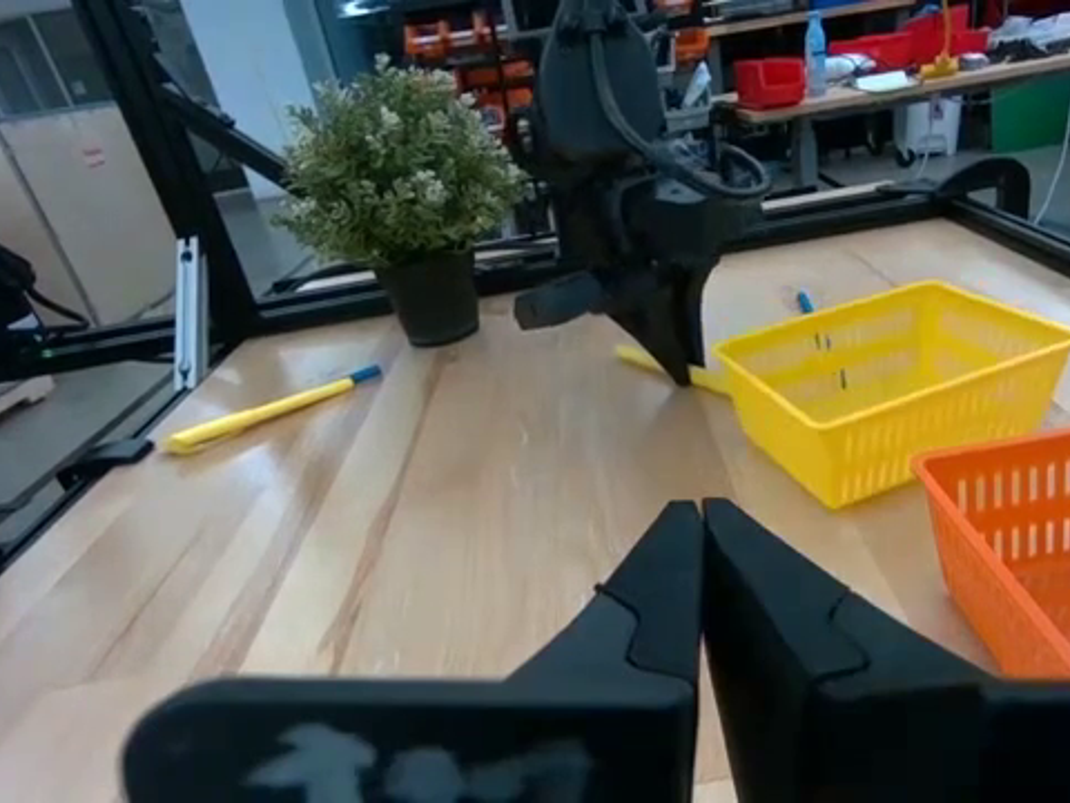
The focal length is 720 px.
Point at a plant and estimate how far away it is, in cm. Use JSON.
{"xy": [402, 175], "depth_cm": 52.9}
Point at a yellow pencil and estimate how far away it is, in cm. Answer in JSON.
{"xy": [192, 438], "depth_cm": 50.6}
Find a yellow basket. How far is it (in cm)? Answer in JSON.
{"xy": [892, 378], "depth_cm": 43.3}
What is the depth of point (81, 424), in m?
2.892
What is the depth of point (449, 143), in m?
0.533
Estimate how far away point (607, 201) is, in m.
0.422
